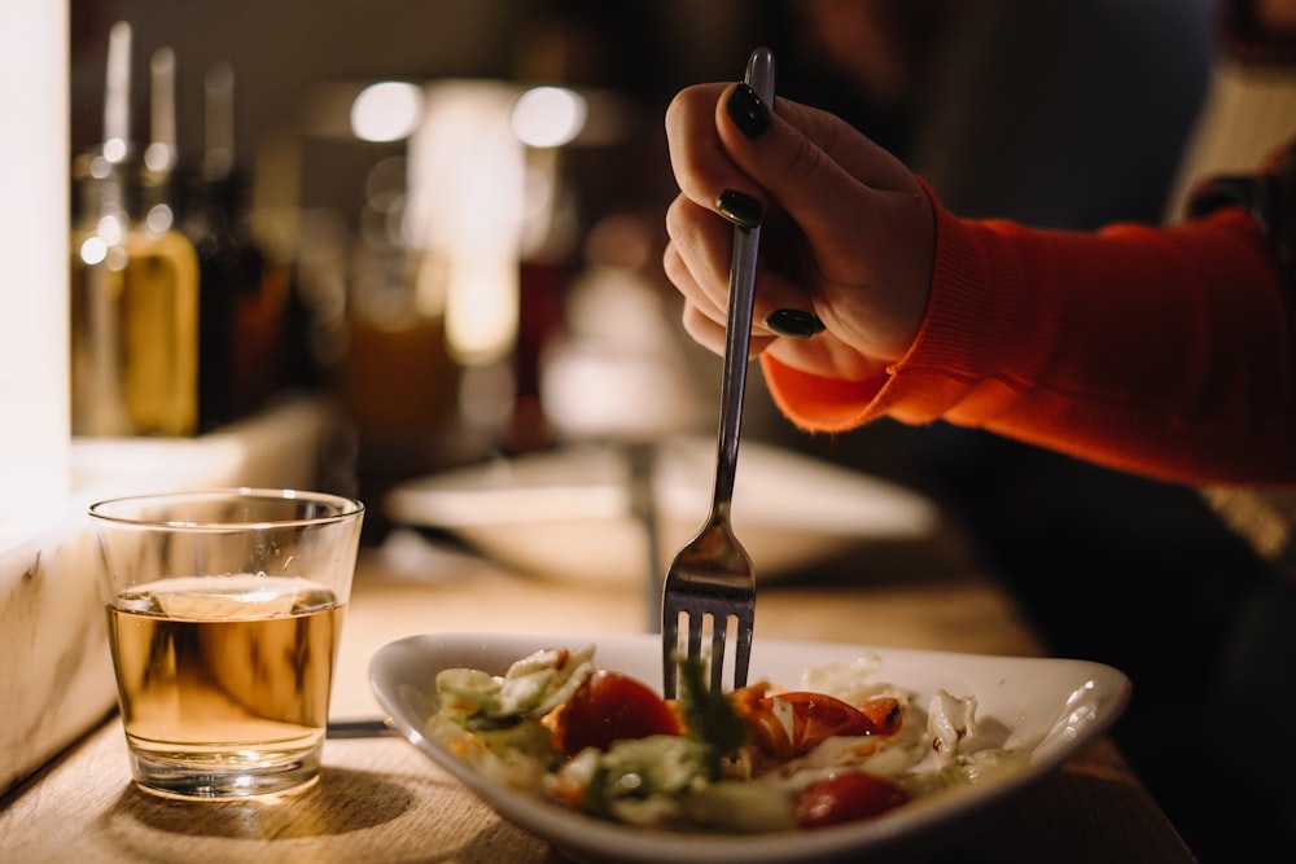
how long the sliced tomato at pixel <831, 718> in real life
0.039 m.
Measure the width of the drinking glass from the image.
0.088 m.
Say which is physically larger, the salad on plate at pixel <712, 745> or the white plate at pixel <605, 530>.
The white plate.
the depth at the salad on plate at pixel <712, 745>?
0.526 m.
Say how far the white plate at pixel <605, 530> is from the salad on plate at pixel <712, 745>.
0.443 m.
